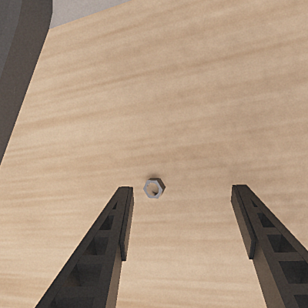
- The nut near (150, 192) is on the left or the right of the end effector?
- Left
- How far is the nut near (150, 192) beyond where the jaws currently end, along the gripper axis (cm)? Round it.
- 4 cm
